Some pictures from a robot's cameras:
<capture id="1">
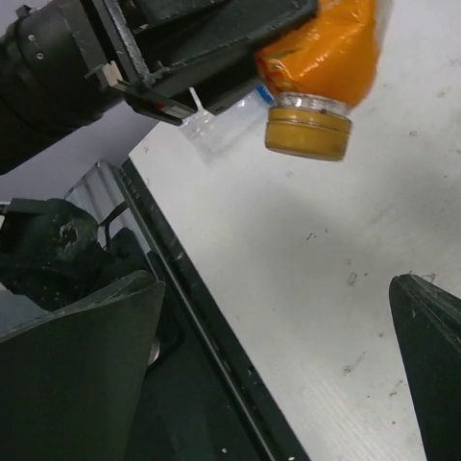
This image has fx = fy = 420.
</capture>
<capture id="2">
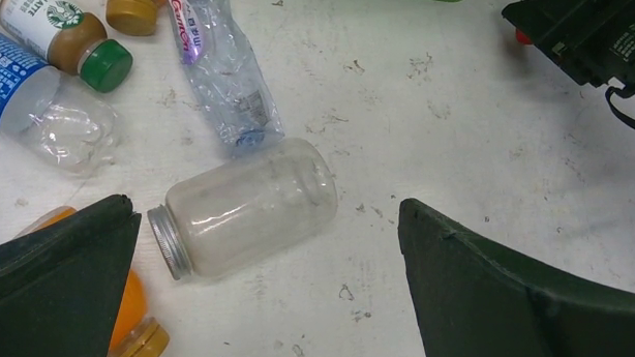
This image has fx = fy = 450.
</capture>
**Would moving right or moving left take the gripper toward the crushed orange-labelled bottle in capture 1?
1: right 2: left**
1

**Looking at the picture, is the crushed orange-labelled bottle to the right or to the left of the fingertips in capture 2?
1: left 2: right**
1

